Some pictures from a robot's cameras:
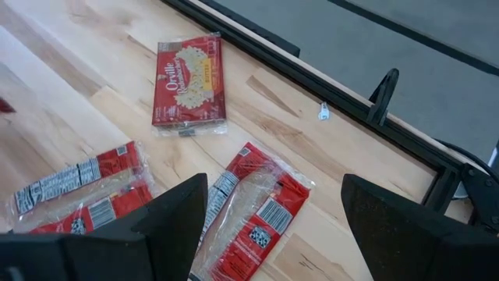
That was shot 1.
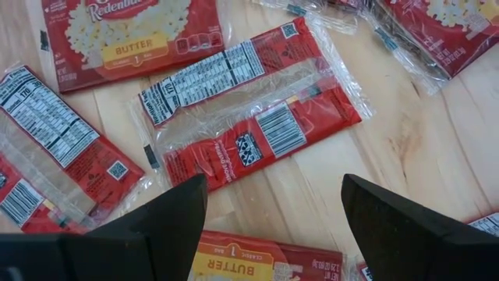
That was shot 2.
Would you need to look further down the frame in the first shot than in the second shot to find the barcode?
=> yes
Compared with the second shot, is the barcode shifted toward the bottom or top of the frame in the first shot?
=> bottom
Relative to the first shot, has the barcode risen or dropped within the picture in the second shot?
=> risen
